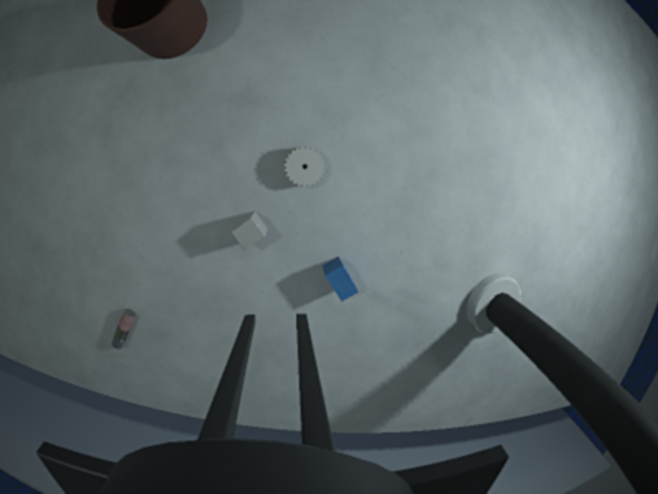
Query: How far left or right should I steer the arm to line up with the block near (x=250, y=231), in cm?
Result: Roughly 3.2 cm left.
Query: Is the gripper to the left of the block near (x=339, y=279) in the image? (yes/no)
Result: Yes.
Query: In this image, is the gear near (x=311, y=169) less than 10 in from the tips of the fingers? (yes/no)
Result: Yes.
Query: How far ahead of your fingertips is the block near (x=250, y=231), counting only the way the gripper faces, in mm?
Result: 159 mm more.
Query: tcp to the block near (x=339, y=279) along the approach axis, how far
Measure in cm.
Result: The block near (x=339, y=279): 16.5 cm.
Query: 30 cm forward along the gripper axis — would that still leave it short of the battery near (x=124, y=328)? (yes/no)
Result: No.
